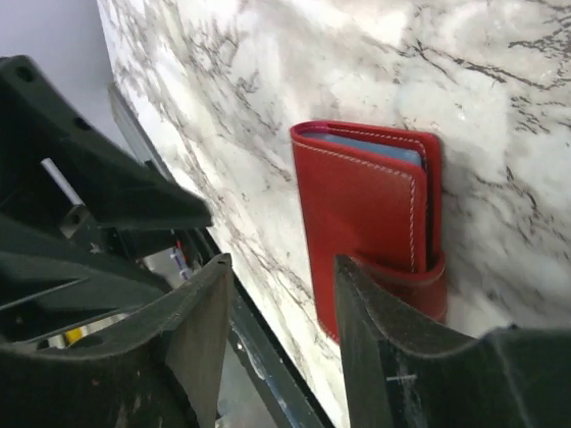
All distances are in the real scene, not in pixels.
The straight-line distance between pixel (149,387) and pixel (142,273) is 0.109 meters.
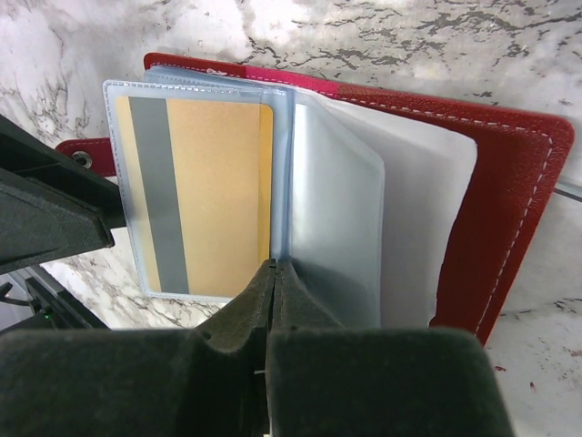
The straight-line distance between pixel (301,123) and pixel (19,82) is 0.282 meters.
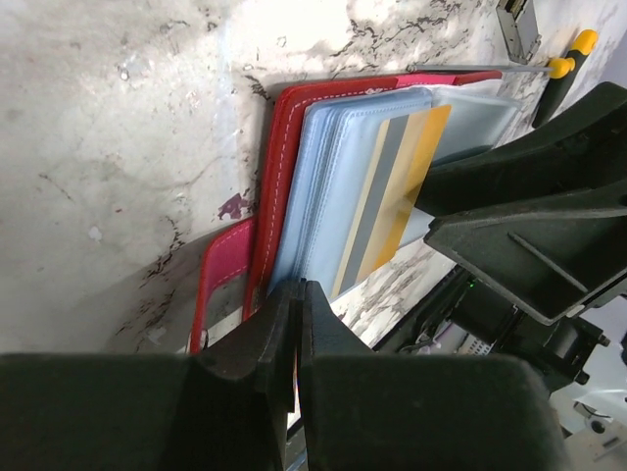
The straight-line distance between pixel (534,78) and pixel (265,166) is 0.259 meters.
